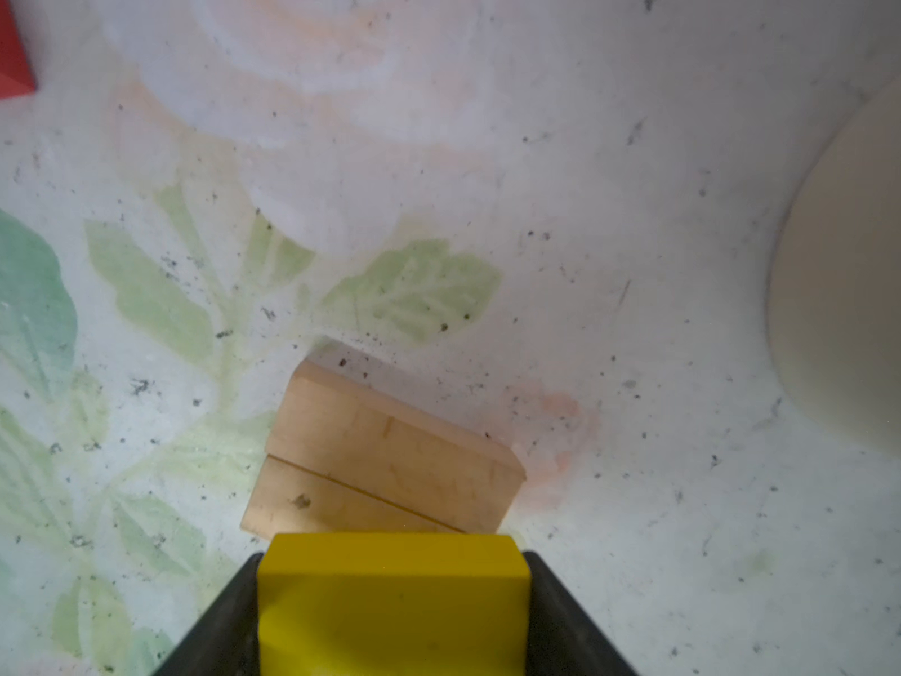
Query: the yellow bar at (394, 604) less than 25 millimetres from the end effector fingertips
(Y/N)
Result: Y
